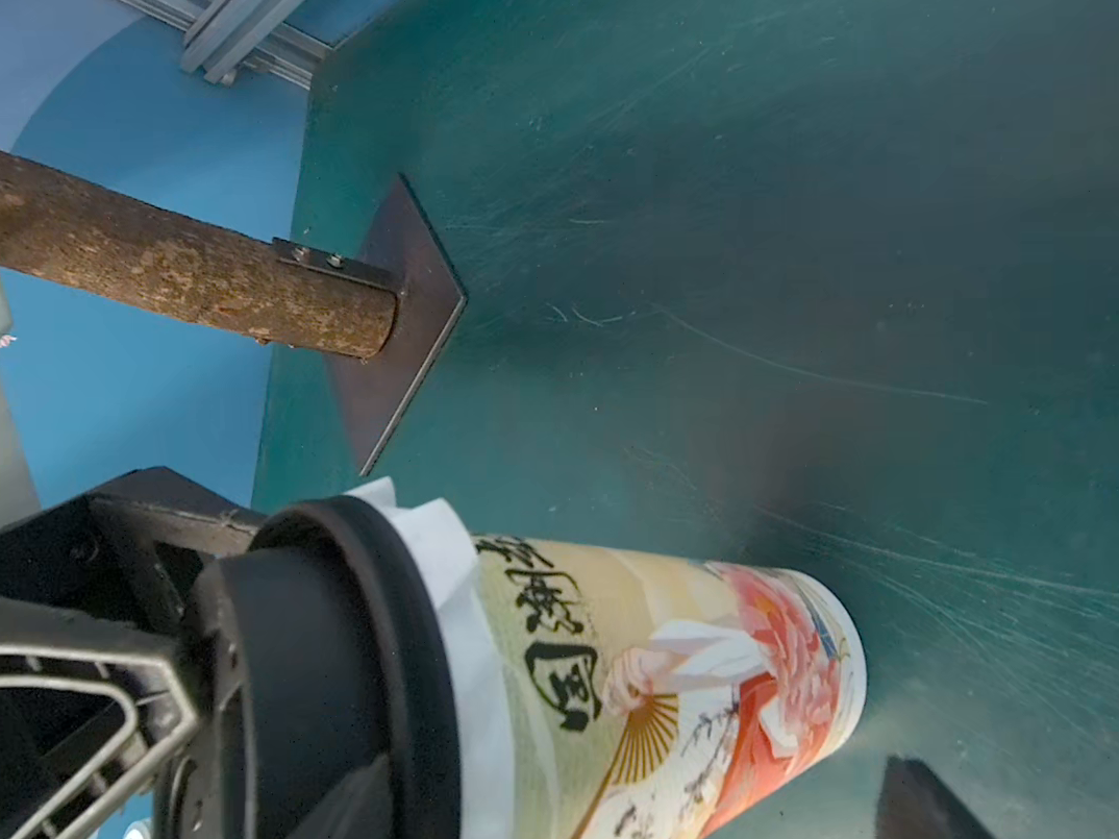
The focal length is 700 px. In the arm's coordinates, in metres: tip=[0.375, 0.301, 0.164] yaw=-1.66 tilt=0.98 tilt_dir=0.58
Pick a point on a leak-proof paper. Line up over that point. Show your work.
Leak-proof paper: at (479, 696)
Where the gripper would land: (977, 717)
Offset right in the picture ≈ -0.025 m
Offset up in the picture ≈ 0.014 m
Picture right, in the arm's axes = (cos(yaw), sin(yaw)) = (cos(-1.66), sin(-1.66)) = (-0.089, -0.996)
Picture up, in the arm's axes = (-sin(yaw), cos(yaw)) = (0.996, -0.089)
Move = offset right * picture right + offset up * picture up = -0.025 * (-0.089, -0.996) + 0.014 * (0.996, -0.089) = (0.016, 0.024) m
New position = tip + move = (0.375, 0.301) + (0.016, 0.024) = (0.391, 0.325) m
Length of the move = sqrt(0.016^2 + 0.024^2) = 0.029 m
Lined up before moving (within 0.02 m)? 0.029 >= 0.02, so no
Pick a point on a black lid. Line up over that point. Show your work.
Black lid: at (313, 696)
Where the gripper would land: (977, 717)
Offset right in the picture ≈ -0.034 m
Offset up in the picture ≈ 0.015 m
Picture right, in the arm's axes = (cos(yaw), sin(yaw)) = (cos(-1.66), sin(-1.66)) = (-0.089, -0.996)
Picture up, in the arm's axes = (-sin(yaw), cos(yaw)) = (0.996, -0.089)
Move = offset right * picture right + offset up * picture up = -0.034 * (-0.089, -0.996) + 0.015 * (0.996, -0.089) = (0.018, 0.033) m
New position = tip + move = (0.375, 0.301) + (0.018, 0.033) = (0.393, 0.334) m
Length of the move = sqrt(0.018^2 + 0.033^2) = 0.038 m
Lined up before moving (within 0.02 m)? 0.038 >= 0.02, so no
